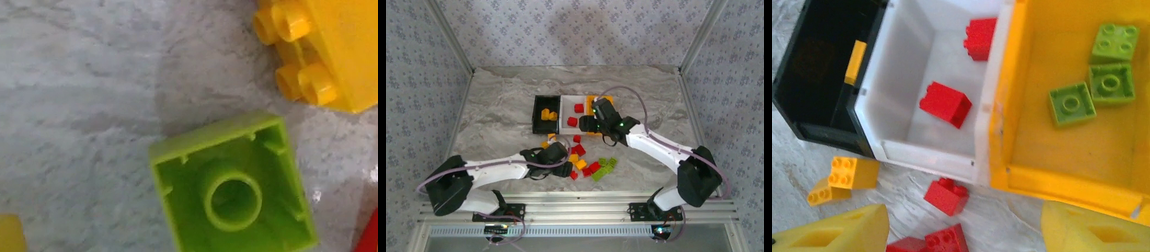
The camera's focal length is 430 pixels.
Determine whether the lime green lego @ (234, 197) is within 4 cm of the end-effector fingertips. Format: JSON -> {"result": true}
